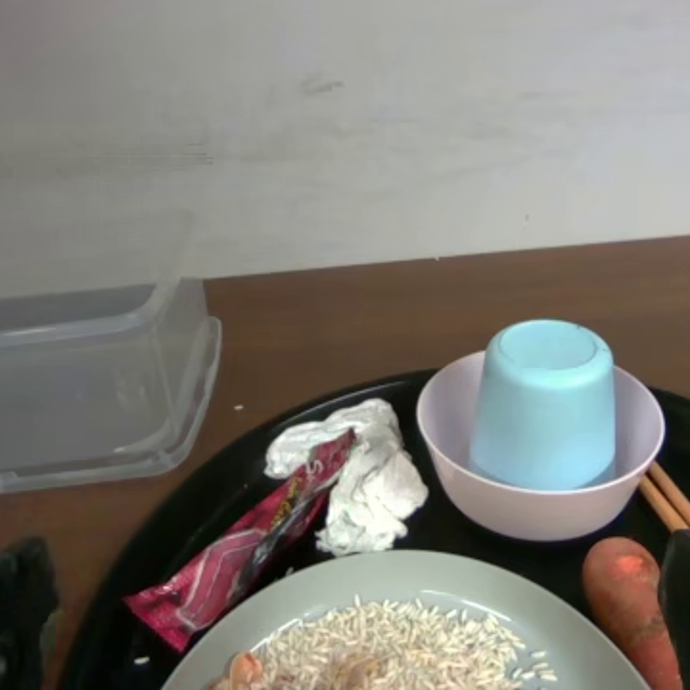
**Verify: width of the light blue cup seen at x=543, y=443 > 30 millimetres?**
Yes

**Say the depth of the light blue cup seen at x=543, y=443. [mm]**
281 millimetres

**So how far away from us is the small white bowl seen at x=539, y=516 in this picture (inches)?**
11.1 inches

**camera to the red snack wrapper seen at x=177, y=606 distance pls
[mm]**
278 millimetres

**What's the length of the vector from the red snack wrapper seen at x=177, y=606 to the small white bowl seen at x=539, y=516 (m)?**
0.168 metres

